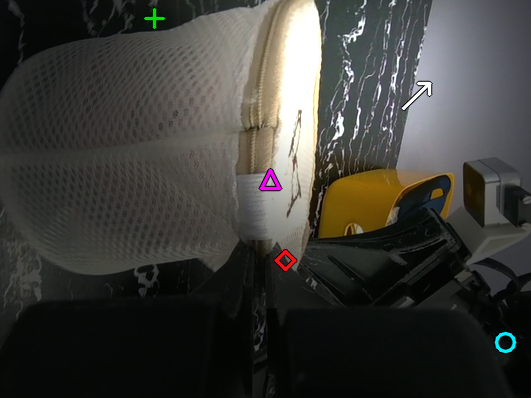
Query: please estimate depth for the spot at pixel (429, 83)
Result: 69.4 centimeters or so.
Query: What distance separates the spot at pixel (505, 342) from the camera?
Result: The depth is 23.6 centimeters.
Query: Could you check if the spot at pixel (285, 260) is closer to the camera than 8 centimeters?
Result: no
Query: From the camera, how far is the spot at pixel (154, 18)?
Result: Somewhere near 26.2 centimeters.
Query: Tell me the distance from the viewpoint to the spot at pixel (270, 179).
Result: The spot at pixel (270, 179) sits about 11.5 centimeters away.
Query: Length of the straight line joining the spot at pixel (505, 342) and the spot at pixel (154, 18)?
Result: It comes to 37.0 centimeters.
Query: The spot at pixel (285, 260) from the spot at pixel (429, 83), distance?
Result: The distance is about 73.2 centimeters.
